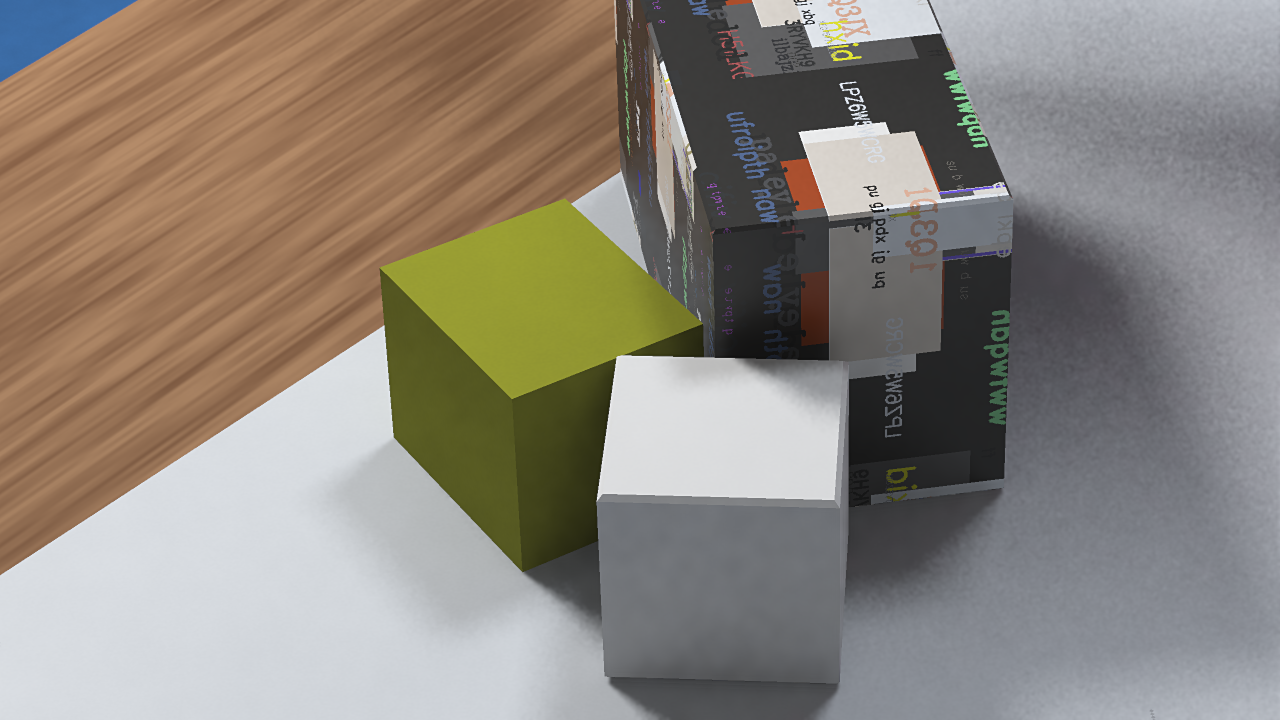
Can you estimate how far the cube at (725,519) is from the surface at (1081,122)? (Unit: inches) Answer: 9.0 inches
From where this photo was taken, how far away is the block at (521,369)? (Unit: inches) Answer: 32.4 inches
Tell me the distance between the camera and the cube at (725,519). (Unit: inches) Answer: 31.0 inches
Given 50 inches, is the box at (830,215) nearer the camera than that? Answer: yes
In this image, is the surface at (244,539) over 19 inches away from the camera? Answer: yes
